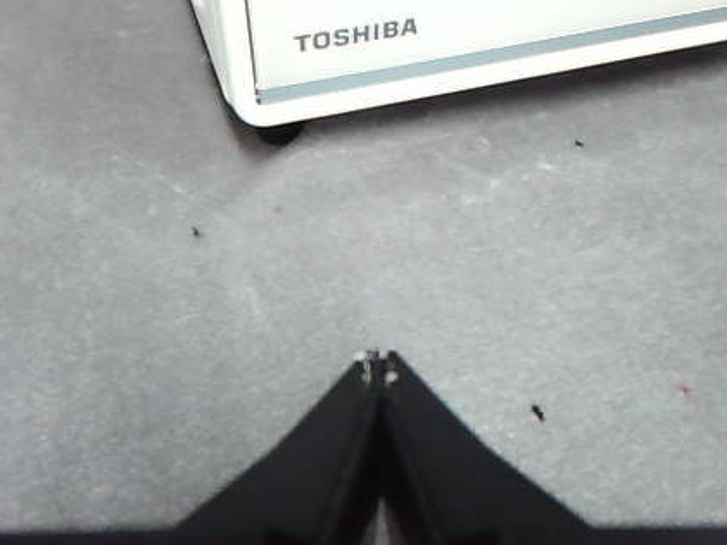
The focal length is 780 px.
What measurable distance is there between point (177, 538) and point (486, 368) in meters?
0.17

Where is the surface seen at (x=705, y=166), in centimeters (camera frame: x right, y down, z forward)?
(12.3, -3.8, 27.9)

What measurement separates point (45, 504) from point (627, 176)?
8.19 inches

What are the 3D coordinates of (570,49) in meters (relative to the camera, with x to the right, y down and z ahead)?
(0.072, -0.077, 0.266)

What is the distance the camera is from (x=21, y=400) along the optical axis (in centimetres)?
21.4

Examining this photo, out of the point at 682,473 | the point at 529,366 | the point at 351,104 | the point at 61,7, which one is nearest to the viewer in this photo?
the point at 682,473

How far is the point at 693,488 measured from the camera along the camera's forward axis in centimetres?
19.8

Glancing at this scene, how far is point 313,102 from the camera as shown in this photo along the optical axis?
253mm

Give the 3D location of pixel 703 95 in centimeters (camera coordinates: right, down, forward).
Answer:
(13.5, -7.1, 30.7)

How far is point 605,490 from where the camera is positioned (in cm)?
19.8

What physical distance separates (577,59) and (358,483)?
0.21 meters

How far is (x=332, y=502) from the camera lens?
85mm

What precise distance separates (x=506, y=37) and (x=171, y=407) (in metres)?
0.16

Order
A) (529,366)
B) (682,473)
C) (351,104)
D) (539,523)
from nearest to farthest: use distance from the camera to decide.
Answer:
(539,523) < (682,473) < (529,366) < (351,104)

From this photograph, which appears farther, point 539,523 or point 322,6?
point 322,6

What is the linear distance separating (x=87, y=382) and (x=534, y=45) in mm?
178

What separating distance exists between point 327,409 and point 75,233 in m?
0.17

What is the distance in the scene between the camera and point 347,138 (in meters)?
0.29

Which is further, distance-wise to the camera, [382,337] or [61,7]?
[61,7]

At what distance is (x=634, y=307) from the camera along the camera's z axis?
0.774 feet

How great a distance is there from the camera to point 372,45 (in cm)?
24.6

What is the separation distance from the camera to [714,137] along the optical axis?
0.951 ft

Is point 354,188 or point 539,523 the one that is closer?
point 539,523
